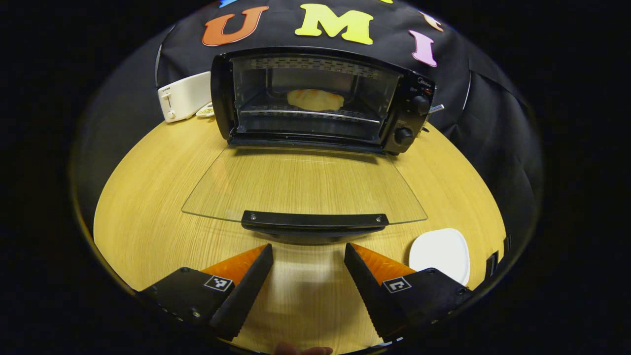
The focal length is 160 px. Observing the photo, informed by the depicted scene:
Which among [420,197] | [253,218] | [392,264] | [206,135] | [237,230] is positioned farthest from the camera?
[206,135]

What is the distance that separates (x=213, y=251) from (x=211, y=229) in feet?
0.10

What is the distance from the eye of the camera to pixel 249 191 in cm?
18.3

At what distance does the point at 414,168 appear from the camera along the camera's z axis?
0.24m

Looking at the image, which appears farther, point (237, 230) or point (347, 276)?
point (237, 230)

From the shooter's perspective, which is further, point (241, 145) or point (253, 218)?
point (241, 145)

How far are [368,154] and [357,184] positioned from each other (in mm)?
76

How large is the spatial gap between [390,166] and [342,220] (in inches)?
6.52

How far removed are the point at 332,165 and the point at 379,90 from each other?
0.534 ft

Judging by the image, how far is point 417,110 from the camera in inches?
6.59

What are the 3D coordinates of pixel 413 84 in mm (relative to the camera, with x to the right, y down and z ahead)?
(138, -153, 144)

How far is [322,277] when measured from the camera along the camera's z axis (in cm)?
12.1

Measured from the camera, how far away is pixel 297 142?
0.23 meters

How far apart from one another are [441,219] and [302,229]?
20.3 centimetres

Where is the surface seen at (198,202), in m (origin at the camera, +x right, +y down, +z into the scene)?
(-0.147, 0.031, 0.159)

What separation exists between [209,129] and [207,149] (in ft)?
0.32

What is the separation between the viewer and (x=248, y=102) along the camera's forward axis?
22.7 cm

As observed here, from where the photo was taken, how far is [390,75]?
6.10 inches

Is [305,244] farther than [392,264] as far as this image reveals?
Yes

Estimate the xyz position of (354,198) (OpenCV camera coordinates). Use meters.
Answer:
(0.050, 0.024, 0.189)

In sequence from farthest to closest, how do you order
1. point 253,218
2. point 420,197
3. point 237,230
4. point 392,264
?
point 420,197, point 237,230, point 253,218, point 392,264

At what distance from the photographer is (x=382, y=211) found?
17.7cm

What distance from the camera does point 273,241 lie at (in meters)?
0.14
